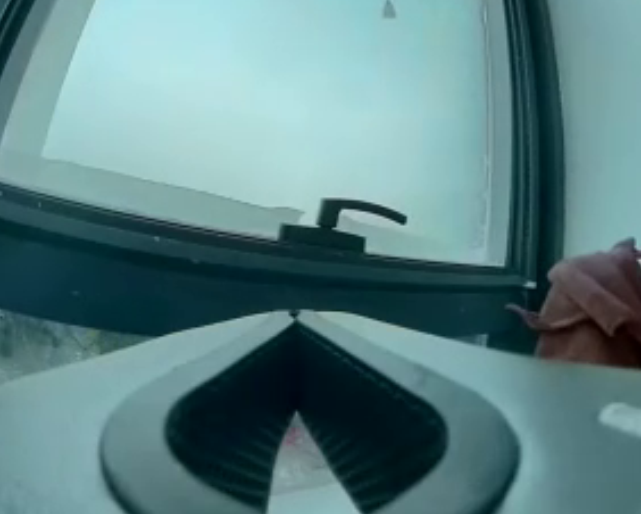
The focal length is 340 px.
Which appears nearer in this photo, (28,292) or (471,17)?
(28,292)

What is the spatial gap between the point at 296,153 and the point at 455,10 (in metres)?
0.50

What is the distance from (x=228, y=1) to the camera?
0.35 meters

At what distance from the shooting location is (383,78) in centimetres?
48.9

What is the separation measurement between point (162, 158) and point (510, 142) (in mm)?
625

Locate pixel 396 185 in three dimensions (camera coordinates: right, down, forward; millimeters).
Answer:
(119, -107, 524)

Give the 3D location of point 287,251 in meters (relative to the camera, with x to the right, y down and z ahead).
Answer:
(-0.035, -0.005, 0.371)

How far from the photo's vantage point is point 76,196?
0.31m

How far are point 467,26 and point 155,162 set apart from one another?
672mm

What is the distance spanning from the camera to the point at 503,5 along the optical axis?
0.59 m

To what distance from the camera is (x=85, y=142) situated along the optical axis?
304 millimetres

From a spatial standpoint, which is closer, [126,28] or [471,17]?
[126,28]

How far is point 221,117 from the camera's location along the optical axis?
0.37 meters

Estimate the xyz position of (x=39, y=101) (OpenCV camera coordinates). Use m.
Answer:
(-0.300, -0.147, 0.269)

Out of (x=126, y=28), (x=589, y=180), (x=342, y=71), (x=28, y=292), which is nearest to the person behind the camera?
(x=28, y=292)

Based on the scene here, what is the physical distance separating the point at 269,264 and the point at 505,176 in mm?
520

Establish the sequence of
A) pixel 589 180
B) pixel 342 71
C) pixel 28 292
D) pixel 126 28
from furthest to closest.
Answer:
pixel 589 180 > pixel 342 71 > pixel 126 28 > pixel 28 292

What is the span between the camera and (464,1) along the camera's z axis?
582 millimetres

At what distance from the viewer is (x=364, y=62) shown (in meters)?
0.47

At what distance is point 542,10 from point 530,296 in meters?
0.60

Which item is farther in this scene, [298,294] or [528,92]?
[528,92]

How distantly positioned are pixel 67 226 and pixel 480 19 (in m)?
0.85

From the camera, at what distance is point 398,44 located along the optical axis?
19.68 inches
